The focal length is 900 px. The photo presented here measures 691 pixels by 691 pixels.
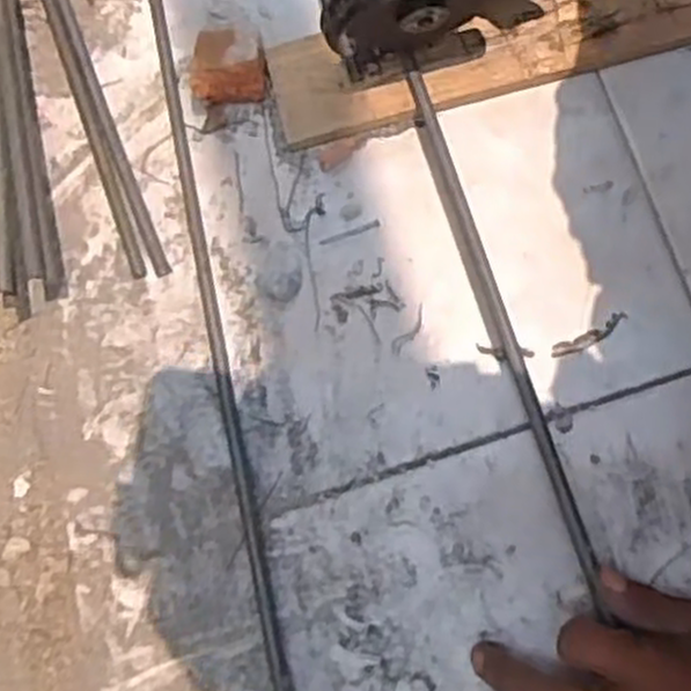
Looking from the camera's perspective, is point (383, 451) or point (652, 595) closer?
point (652, 595)

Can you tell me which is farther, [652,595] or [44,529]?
[44,529]

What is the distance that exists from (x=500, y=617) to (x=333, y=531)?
9.9 centimetres

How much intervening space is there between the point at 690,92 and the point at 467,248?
172mm

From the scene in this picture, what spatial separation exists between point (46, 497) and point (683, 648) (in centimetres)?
34.6

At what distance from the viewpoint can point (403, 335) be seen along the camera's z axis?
531mm

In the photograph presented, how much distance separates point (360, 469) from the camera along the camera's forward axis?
0.52 m

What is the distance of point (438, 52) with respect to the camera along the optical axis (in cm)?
53.9

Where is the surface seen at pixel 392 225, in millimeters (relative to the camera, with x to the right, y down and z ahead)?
(29, -73, 543)

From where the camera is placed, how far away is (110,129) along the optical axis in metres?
0.57

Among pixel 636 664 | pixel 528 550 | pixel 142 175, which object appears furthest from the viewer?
pixel 142 175

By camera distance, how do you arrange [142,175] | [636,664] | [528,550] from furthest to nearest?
1. [142,175]
2. [528,550]
3. [636,664]

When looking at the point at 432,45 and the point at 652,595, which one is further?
the point at 432,45

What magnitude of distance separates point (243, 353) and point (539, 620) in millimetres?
218

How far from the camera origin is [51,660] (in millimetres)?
528

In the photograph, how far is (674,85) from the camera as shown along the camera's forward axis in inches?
20.72

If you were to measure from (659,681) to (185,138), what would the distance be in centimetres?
40.0

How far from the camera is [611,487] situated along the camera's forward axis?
0.49 meters

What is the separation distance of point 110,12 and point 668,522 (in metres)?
0.47

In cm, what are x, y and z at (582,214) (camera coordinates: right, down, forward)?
(14.2, -7.8, 52.3)

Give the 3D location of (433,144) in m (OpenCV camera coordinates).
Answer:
(0.054, -0.124, 0.542)

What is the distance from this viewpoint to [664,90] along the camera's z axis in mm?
526

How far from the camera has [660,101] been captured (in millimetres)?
525
